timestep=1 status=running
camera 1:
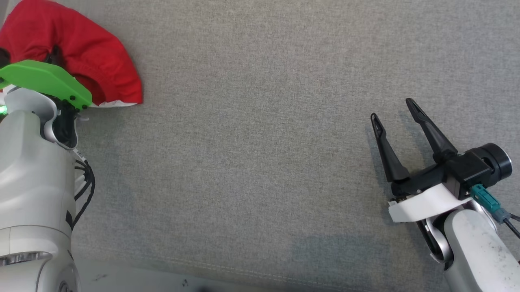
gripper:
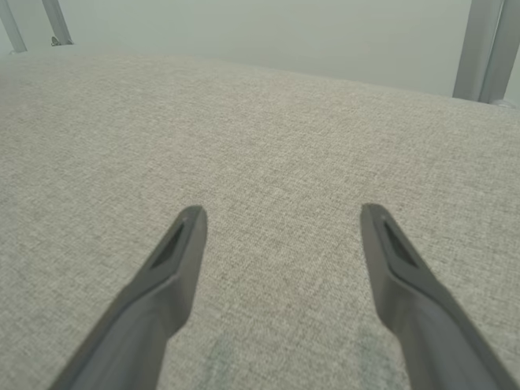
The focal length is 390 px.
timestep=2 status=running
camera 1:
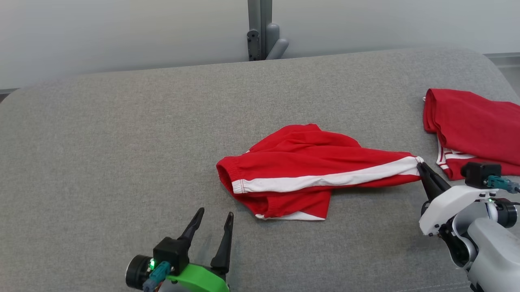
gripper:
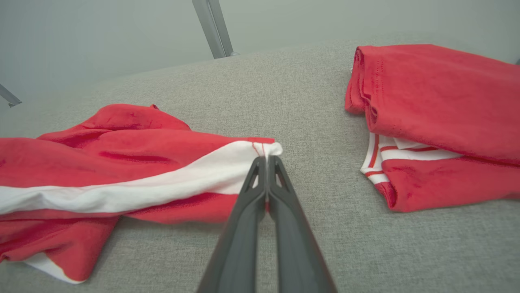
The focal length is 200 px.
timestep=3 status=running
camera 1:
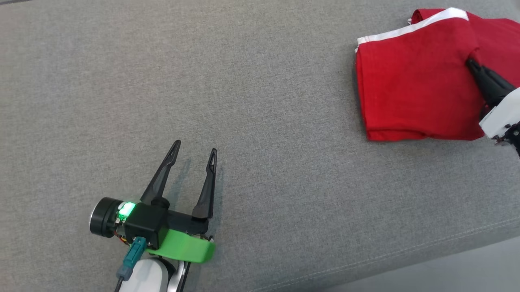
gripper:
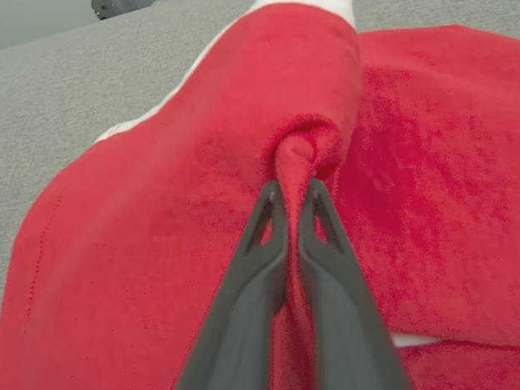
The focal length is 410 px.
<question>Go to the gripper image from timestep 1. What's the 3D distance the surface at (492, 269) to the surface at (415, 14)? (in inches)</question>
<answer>19.9 inches</answer>
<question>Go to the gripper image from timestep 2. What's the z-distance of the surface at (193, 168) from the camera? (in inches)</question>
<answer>4.9 inches</answer>
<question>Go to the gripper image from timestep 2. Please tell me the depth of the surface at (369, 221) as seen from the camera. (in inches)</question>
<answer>5.6 inches</answer>
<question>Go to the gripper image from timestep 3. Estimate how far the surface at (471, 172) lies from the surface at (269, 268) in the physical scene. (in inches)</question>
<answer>4.9 inches</answer>
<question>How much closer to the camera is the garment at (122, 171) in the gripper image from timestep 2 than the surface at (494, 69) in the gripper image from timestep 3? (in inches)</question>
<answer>1.8 inches</answer>
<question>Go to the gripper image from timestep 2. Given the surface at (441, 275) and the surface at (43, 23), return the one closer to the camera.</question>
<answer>The surface at (441, 275)</answer>
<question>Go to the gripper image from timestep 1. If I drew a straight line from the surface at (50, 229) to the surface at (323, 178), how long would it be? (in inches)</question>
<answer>5.4 inches</answer>
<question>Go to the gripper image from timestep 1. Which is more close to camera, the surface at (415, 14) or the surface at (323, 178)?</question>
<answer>The surface at (323, 178)</answer>
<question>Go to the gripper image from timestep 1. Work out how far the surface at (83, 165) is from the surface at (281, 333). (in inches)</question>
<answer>6.4 inches</answer>
